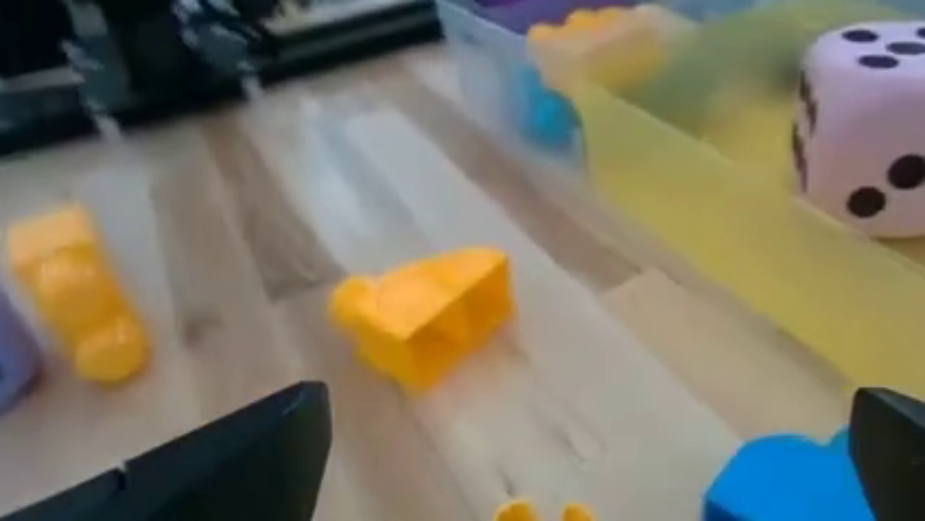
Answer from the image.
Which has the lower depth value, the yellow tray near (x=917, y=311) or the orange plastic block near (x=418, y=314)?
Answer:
Between the yellow tray near (x=917, y=311) and the orange plastic block near (x=418, y=314), the one closer to the camera is the yellow tray.
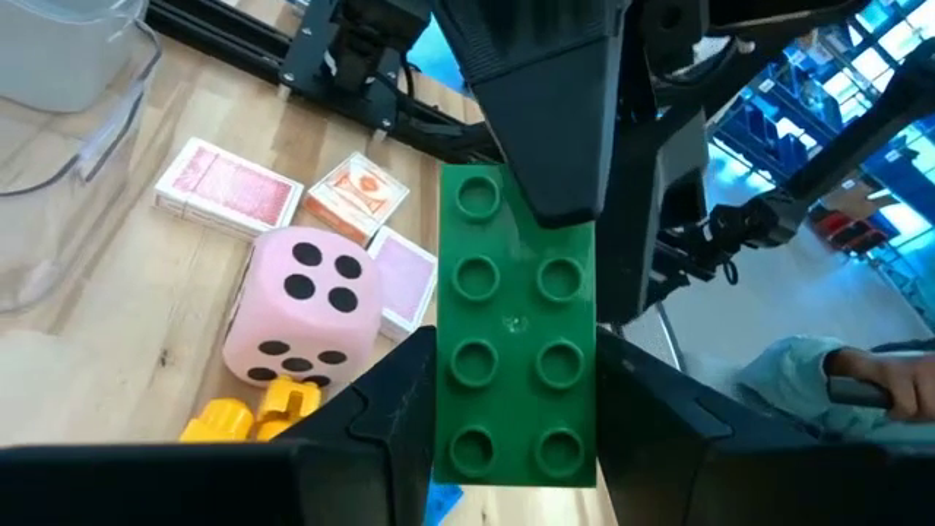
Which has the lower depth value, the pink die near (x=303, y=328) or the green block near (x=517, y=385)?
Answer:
Between the pink die near (x=303, y=328) and the green block near (x=517, y=385), the one closer to the camera is the green block.
